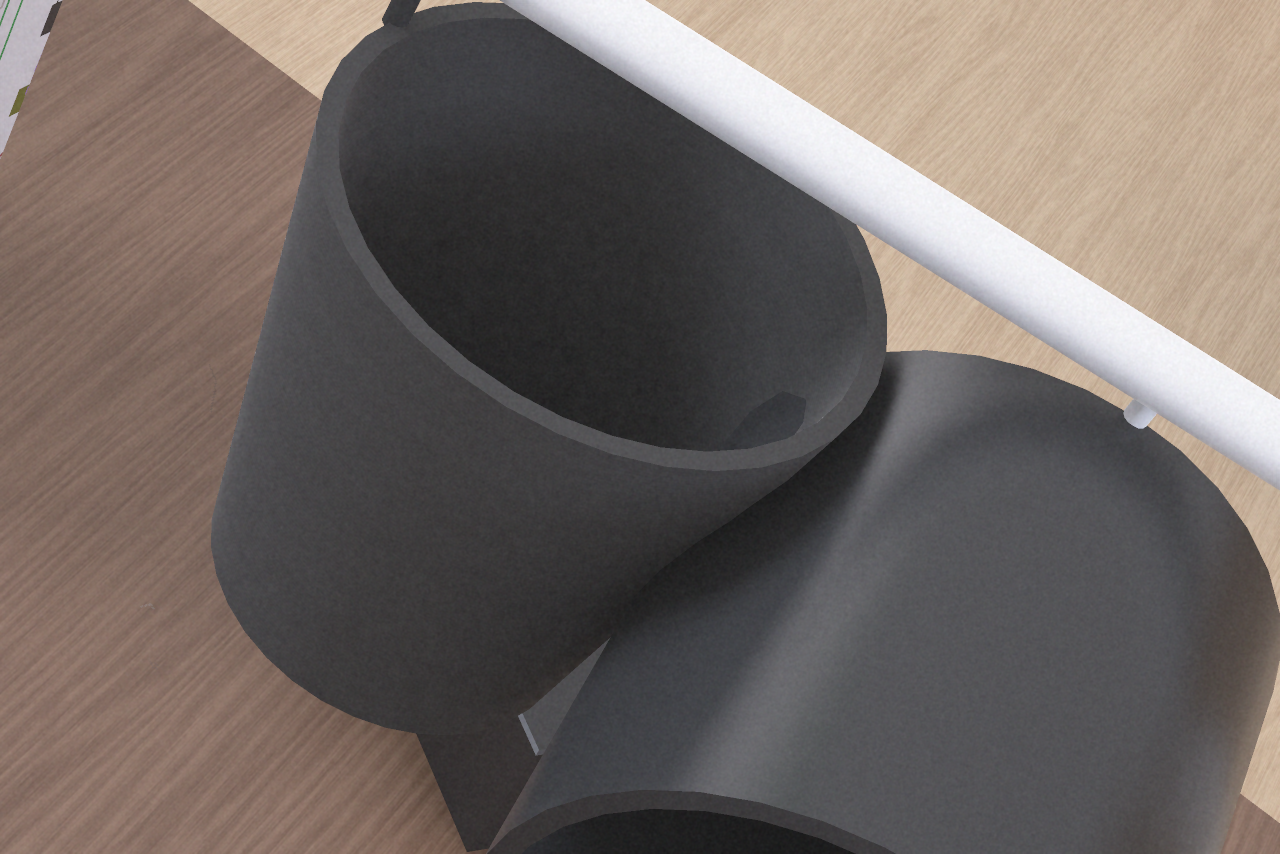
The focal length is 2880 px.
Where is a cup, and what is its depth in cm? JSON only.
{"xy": [567, 293], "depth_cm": 42.0}
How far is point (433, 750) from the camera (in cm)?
66.1
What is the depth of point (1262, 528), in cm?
213.6
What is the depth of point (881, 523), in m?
0.356
